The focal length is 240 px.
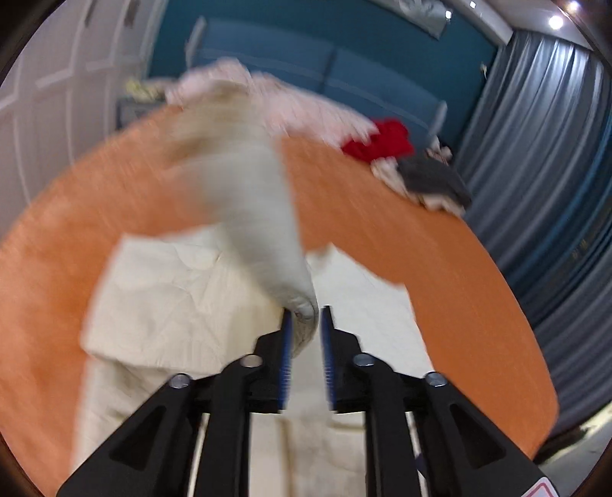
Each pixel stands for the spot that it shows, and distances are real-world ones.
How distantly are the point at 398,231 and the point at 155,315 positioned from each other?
0.67 m

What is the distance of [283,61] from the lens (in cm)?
111.3

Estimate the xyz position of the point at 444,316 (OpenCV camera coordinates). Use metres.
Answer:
(0.327, 0.142, 0.486)

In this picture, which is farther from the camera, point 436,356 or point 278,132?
point 278,132

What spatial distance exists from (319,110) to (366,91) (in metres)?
0.53

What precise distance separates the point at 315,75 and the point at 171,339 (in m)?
1.60

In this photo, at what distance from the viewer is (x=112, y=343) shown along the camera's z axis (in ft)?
0.66

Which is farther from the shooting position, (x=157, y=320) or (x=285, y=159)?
(x=285, y=159)

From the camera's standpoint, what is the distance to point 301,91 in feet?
3.59

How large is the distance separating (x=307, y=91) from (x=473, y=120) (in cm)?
148.8

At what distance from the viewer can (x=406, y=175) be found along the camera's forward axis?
91.4cm

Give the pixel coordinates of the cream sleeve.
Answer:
(249, 213)

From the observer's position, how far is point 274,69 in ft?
3.72

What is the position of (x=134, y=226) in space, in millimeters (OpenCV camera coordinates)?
(-332, -58, 368)

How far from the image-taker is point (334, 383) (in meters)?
0.07

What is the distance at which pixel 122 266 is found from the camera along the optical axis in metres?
0.28

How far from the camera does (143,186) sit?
0.45 m

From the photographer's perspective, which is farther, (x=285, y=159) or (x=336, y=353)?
(x=285, y=159)
